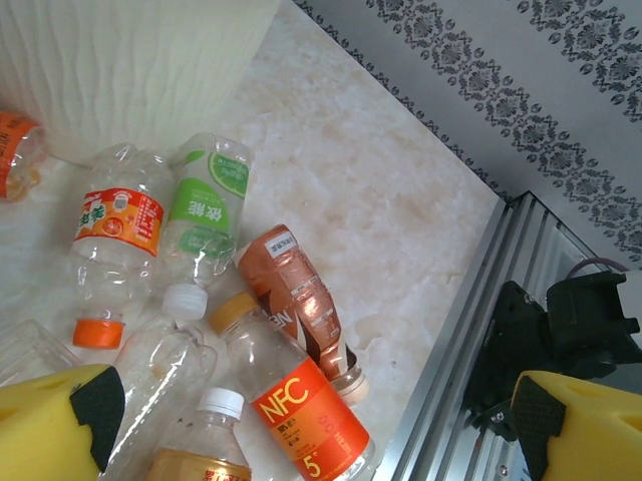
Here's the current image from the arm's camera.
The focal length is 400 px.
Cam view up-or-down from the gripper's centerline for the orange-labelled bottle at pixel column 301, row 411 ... down
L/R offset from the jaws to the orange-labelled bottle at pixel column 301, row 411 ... 11 mm to the left
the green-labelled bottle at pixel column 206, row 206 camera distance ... 315 mm
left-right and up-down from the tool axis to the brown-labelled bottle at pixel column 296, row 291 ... 17 mm to the left; 102 mm down
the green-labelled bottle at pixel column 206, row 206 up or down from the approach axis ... down
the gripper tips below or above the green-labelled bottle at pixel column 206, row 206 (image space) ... below
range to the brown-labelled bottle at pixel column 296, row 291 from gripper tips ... 226 mm
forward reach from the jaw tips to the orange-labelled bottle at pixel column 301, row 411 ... 128 mm
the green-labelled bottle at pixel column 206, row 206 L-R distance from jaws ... 89 mm to the left
